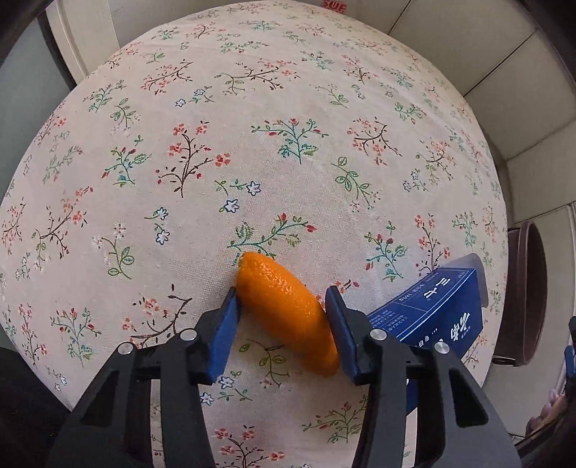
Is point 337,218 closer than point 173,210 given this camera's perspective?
No

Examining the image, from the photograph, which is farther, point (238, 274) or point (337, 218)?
point (337, 218)

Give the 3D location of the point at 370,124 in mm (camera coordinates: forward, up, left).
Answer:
(173, 105, -79)

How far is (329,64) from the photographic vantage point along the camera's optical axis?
0.186 m

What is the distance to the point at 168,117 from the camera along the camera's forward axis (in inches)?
5.39

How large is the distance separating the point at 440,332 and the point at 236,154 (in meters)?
0.174

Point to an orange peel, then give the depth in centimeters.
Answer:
(286,308), 10.2 centimeters

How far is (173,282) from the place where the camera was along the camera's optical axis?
11.7 cm

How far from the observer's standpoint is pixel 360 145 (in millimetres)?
164

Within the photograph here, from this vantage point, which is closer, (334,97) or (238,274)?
(238,274)

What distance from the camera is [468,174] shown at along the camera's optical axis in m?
0.198

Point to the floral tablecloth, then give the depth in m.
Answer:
[252,144], 0.145 m

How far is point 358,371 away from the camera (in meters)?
0.061

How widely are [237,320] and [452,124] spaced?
0.353m

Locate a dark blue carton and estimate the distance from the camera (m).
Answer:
(437, 310), 0.103 m

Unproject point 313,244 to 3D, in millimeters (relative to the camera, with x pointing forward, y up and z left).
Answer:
(139, -4, -18)

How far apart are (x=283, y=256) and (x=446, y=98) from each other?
38.1 centimetres

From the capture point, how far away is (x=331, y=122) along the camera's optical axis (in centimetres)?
16.3

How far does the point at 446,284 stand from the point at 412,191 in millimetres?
85

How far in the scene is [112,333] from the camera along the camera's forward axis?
0.330ft
